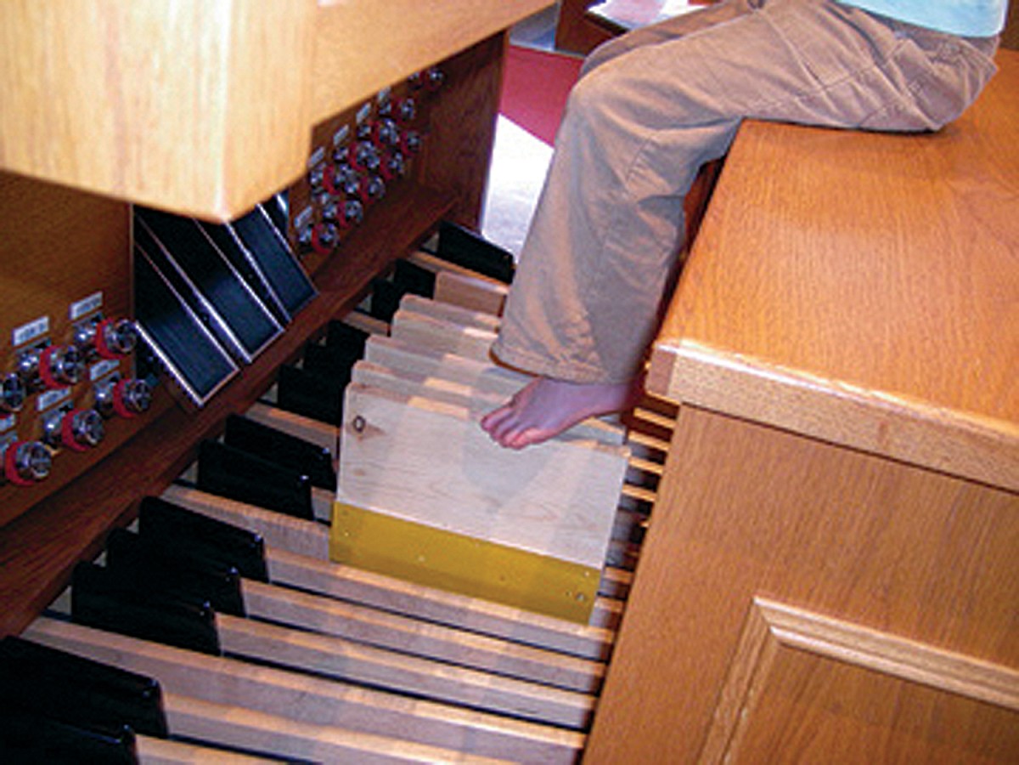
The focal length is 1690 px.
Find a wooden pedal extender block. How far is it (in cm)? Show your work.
Location: (473, 505)
Edge pixels: (340, 462), (605, 547)
Size in pixels = sqrt((605 - 340)^2 + (547 - 462)^2) = 278 px
Physical size: about 25.8 cm
Distance = focal length * physical size / size in pixels = 1690 * 25.8 / 278 = 156.8 cm
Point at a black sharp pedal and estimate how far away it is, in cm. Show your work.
Location: (141, 611)
Edge pixels: (71, 588), (218, 637)
Size in pixels = sqrt((218 - 71)^2 + (637 - 588)^2) = 155 px
Physical size: about 13.3 cm
Distance = focal length * physical size / size in pixels = 1690 * 13.3 / 155 = 145.0 cm
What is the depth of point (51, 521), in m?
1.497
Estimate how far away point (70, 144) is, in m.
0.828
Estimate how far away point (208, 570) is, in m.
1.495
